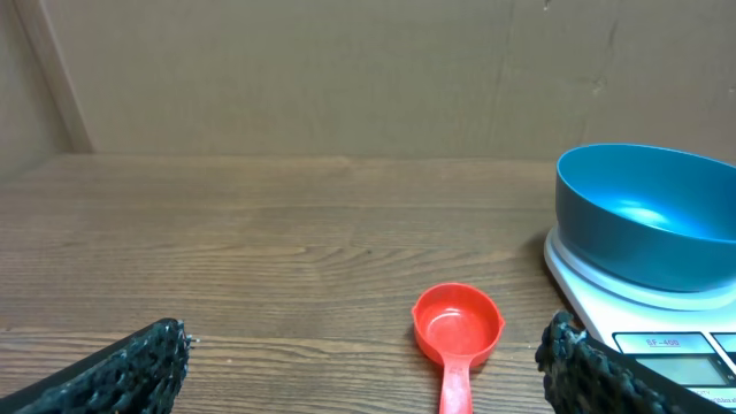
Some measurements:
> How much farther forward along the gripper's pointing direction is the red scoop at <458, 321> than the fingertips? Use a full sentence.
Looking down the gripper's axis, the fingertips are behind the red scoop at <458, 321> by 6.2 in.
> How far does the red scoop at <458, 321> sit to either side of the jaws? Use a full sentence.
I need to move sideways to line up with the red scoop at <458, 321>, and the move is 2.8 in right.
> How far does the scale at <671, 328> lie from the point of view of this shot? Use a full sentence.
The distance between the lens and the scale at <671, 328> is 10.9 in.
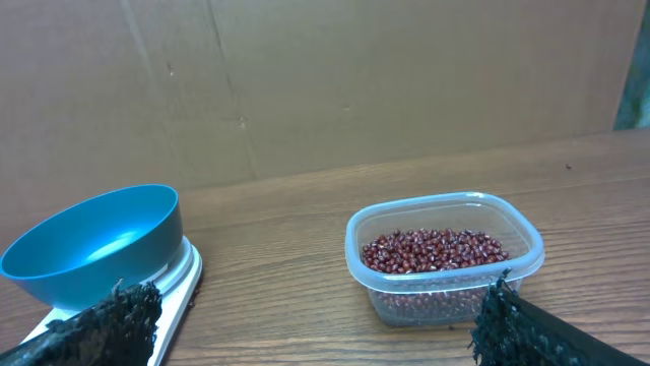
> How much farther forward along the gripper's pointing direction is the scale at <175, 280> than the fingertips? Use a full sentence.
Looking down the gripper's axis, the fingertips are behind the scale at <175, 280> by 8.0 in.
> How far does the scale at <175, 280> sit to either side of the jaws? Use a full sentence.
I need to move sideways to line up with the scale at <175, 280>, and the move is 6.3 in left.
